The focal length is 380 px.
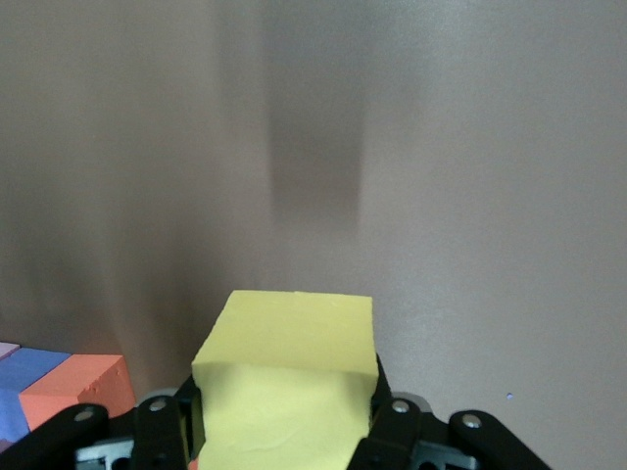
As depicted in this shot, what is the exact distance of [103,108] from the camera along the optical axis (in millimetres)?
304

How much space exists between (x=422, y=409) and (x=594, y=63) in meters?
0.25

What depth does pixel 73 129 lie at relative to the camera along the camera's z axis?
0.31 metres

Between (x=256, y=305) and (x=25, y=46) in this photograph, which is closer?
(x=256, y=305)

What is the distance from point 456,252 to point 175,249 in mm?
230

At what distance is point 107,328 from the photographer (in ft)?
1.20

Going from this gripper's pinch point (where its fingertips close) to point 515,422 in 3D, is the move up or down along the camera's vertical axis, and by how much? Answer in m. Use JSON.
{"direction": "down", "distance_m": 0.090}

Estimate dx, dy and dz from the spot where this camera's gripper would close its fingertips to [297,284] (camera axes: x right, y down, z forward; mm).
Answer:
(-6, -25, 150)

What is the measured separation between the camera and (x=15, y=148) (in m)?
0.33

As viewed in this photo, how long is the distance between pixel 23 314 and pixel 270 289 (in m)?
0.27

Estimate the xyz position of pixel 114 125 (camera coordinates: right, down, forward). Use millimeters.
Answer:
(-165, -92, 307)

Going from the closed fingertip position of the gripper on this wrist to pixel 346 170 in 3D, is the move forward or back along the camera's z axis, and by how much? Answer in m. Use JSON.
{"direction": "forward", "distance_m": 0.118}

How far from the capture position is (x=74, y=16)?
0.29 meters

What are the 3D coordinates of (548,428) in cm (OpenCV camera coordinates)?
(18.9, 15.5, 30.8)

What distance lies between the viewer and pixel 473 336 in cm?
29.9

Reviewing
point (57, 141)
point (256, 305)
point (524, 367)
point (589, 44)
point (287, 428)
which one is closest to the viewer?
point (287, 428)

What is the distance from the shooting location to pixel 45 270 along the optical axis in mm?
359

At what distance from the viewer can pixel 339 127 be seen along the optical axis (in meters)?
0.28

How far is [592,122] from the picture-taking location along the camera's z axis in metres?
0.25

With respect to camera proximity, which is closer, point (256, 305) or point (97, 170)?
point (256, 305)

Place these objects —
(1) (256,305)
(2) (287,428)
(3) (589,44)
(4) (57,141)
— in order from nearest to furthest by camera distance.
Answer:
(2) (287,428) < (1) (256,305) < (3) (589,44) < (4) (57,141)

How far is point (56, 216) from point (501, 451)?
0.38 meters

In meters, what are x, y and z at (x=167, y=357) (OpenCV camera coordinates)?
(-0.143, 0.113, 0.360)

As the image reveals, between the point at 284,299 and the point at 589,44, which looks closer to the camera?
the point at 284,299

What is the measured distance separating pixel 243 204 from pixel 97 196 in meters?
0.13

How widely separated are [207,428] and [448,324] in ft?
0.73

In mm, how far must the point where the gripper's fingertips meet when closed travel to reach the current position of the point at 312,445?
38
